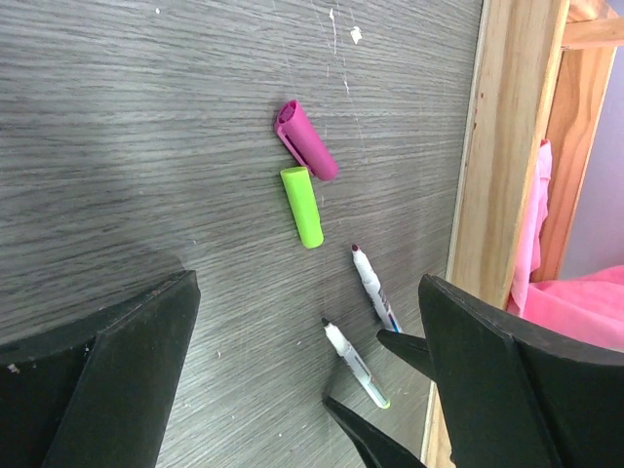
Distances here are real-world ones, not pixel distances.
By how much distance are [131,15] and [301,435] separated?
233 mm

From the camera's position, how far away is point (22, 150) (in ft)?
0.34

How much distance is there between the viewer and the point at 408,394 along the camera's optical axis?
0.35 metres

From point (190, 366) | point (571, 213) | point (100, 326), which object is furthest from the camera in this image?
point (571, 213)

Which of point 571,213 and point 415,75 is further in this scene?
point 571,213

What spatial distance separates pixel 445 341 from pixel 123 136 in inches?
4.73

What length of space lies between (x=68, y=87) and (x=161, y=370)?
86mm

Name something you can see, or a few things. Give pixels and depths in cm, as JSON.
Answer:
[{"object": "pink cloth", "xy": [585, 312], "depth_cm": 31.1}, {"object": "green cap", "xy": [302, 206], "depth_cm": 17.3}, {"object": "magenta cap", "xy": [306, 140], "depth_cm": 16.4}]

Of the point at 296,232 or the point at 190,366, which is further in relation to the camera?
the point at 296,232

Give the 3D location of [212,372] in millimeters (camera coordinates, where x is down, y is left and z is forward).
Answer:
(62, 45, 171)

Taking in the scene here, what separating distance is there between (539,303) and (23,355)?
1.228ft

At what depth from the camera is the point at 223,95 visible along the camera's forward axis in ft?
0.47

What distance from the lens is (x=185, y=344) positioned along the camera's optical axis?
0.447 ft

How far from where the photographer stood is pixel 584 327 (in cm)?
30.1

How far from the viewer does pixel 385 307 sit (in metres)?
0.26

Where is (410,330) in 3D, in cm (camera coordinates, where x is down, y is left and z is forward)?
(7.9, -8.2, 31.8)

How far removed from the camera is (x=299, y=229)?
0.18 meters

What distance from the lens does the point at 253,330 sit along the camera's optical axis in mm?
183
